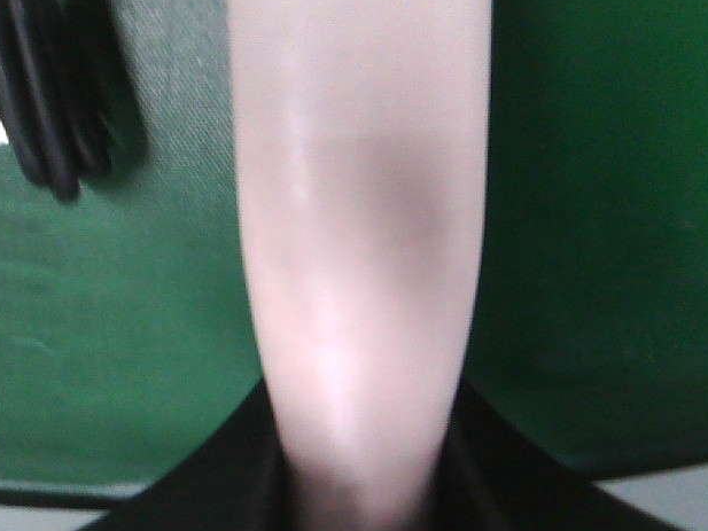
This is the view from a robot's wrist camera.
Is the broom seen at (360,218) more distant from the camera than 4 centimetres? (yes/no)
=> Yes
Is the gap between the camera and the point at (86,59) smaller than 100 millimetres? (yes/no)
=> No
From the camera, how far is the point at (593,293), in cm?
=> 18.6
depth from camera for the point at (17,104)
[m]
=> 0.135
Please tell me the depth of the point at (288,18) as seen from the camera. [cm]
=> 7.2
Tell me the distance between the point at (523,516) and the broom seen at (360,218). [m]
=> 0.041
